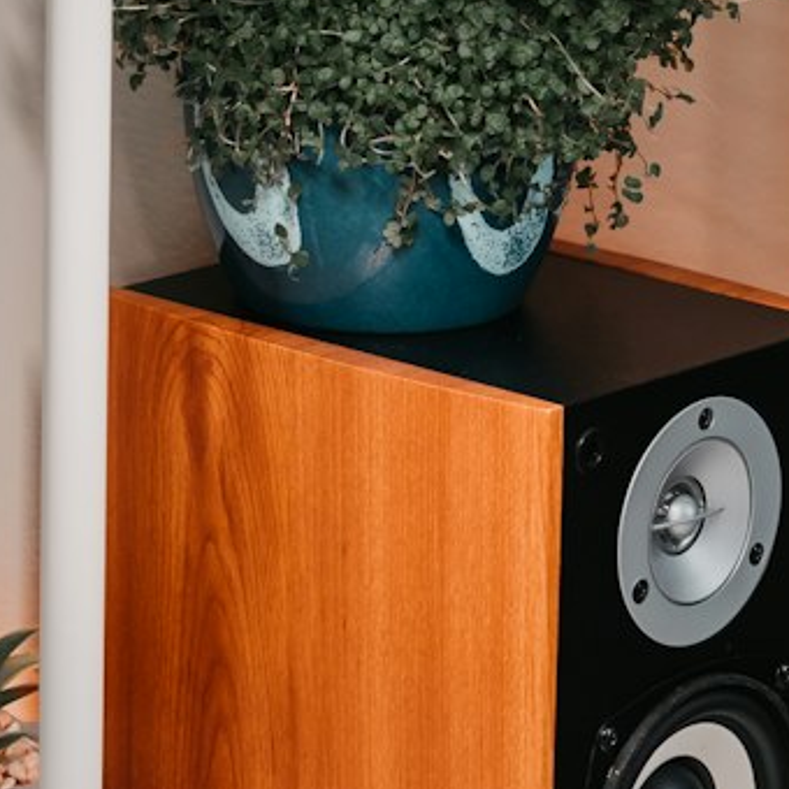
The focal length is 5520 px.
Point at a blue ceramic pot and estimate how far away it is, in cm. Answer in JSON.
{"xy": [353, 256], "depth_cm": 166.1}
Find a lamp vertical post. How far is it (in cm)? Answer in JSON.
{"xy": [80, 421], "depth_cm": 158.8}
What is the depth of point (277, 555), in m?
1.660
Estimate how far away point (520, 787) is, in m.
1.610
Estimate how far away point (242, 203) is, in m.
1.670
